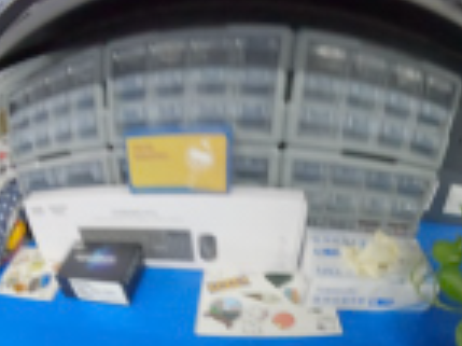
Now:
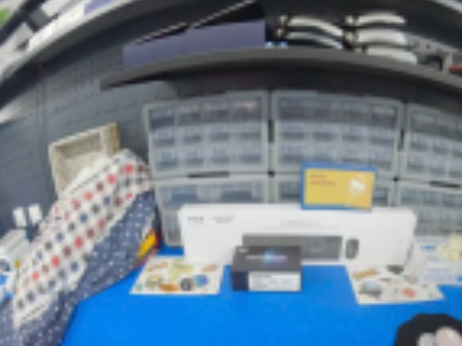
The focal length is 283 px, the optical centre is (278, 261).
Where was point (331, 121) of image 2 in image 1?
[179, 68]
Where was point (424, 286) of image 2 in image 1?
[314, 310]
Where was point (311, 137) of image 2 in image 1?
[154, 94]
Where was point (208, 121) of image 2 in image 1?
[52, 94]
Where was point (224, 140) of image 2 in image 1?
[65, 113]
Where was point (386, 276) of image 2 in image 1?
[257, 290]
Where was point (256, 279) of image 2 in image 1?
[79, 286]
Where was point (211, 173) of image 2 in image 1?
[56, 153]
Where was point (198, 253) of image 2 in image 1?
[48, 248]
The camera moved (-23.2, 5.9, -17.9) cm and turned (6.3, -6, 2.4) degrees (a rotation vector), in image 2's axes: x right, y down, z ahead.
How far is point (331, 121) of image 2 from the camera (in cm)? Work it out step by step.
Same point in image 1: (179, 68)
Lens distortion: too large to triangulate
Estimated depth ≈ 53.9 cm
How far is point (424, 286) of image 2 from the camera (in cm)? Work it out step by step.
Same point in image 1: (314, 310)
Lens distortion: too large to triangulate
Estimated depth ≈ 59.0 cm
